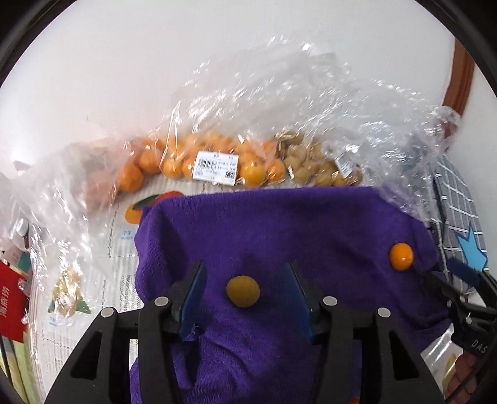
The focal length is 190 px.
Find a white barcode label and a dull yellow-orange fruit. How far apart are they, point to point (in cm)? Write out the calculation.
White barcode label: at (215, 168), depth: about 23.4 cm
Dull yellow-orange fruit: at (242, 291), depth: about 14.8 cm
Difference across the image: about 12.7 cm
Depth difference = 23.4 - 14.8 = 8.6 cm
Distance = sqrt(difference across the image^2 + depth difference^2) = sqrt(12.7^2 + 8.6^2) = 15.3 cm
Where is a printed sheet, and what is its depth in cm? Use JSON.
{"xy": [121, 236], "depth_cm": 19.9}
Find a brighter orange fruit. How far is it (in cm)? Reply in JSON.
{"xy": [401, 256], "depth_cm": 15.9}
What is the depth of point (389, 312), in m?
0.06
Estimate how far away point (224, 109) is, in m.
0.23
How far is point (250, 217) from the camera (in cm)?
20.1
